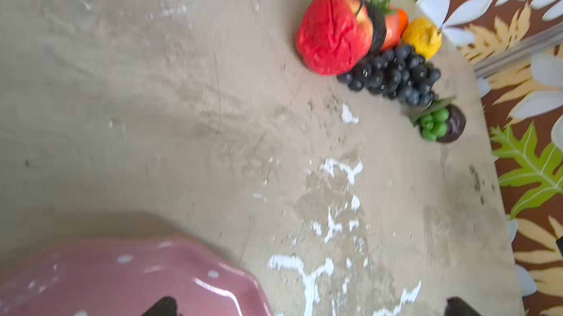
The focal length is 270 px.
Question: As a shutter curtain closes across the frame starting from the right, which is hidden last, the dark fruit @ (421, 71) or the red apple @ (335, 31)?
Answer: The red apple

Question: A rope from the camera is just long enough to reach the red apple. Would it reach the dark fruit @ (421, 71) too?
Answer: No

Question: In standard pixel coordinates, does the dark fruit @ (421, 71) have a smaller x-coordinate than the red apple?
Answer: No

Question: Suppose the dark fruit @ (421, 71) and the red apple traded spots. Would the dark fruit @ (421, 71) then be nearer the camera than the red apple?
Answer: Yes

